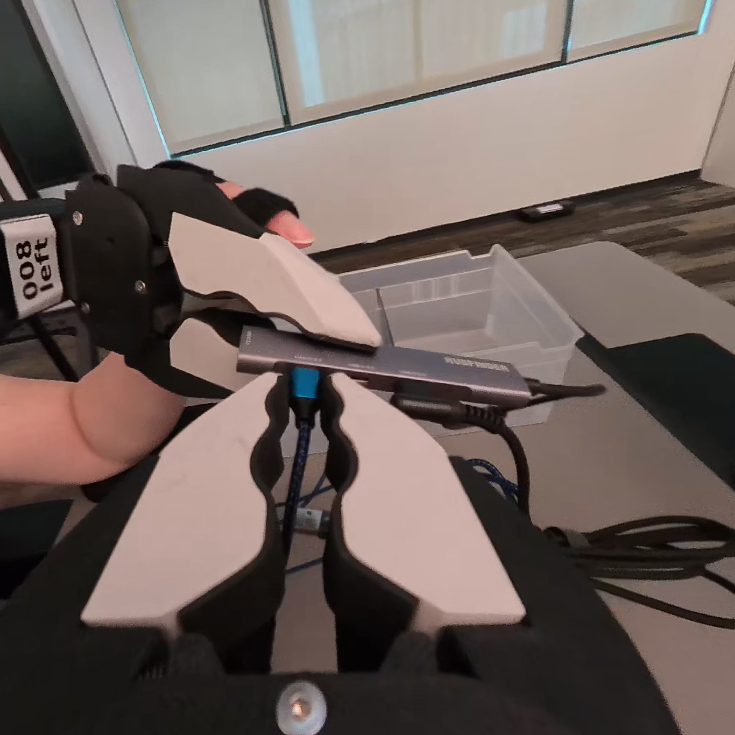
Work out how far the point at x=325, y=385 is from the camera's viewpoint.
Somewhere near 0.4 ft.
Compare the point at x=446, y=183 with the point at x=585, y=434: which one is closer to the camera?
The point at x=585, y=434 is nearer.
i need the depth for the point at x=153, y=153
The depth is 8.0 ft.
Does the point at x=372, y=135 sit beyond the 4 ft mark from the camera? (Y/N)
Y.
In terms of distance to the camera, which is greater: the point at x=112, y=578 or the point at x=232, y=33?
The farther one is the point at x=232, y=33.
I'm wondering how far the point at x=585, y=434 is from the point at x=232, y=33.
About 9.1 ft.
